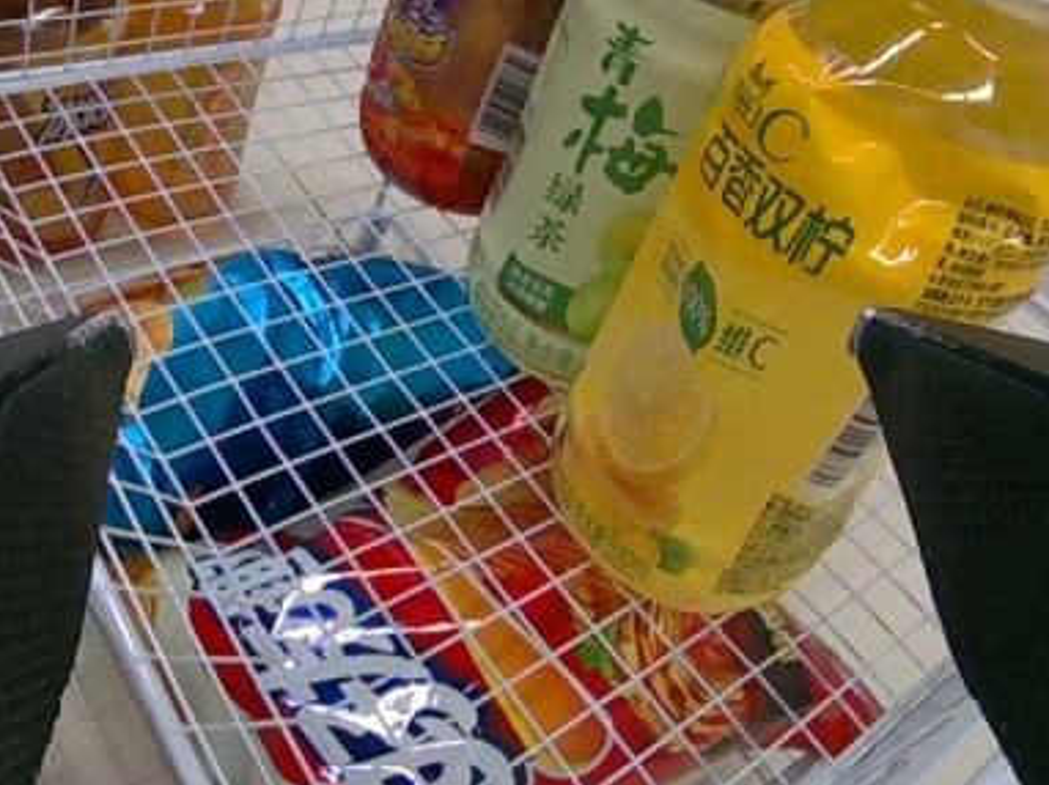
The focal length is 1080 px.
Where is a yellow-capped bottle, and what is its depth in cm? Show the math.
Location: (899, 155)
Opposite edges: (719, 93), (992, 314)
Apparent span = √((992 - 719)² + (314 - 93)²) = 351 px
Physical span ≈ 5.7 cm
Depth = focal length × physical span / apparent span = 1080 × 5.7 / 351 = 17.5 cm
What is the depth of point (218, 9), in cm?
38.7
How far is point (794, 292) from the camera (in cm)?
17.7
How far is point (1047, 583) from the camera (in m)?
0.074
